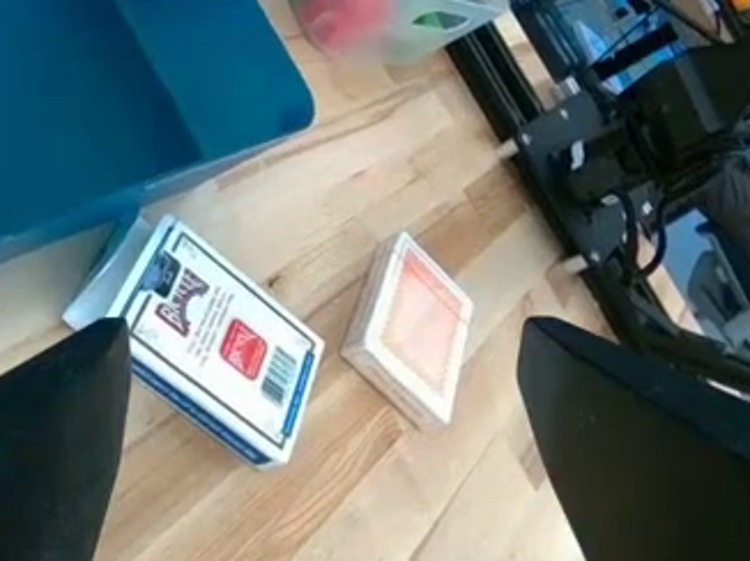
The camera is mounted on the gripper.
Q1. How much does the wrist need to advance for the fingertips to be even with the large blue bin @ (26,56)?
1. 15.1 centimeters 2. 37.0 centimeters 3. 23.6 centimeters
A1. 3.

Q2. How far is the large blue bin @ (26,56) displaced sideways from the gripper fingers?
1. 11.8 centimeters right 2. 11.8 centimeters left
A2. 2.

